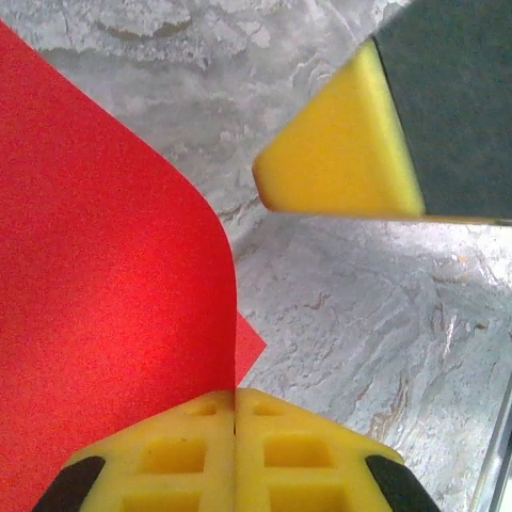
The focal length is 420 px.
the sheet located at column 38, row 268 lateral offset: 55 mm to the left.
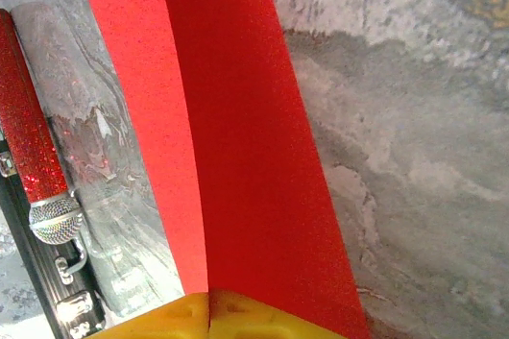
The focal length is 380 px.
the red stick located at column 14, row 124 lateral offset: 179 mm to the left.
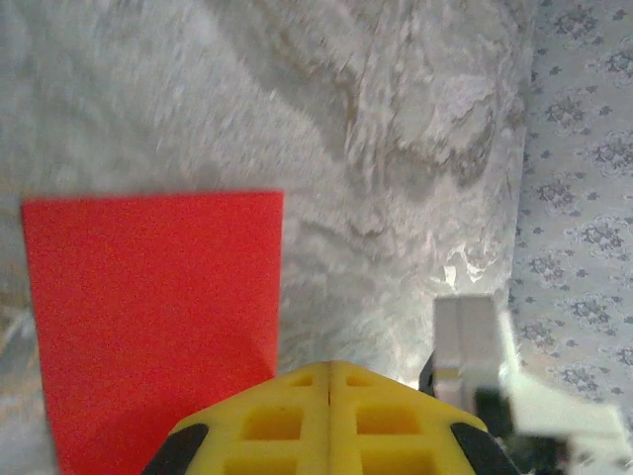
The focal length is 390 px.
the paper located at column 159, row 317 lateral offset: 64 mm to the left.
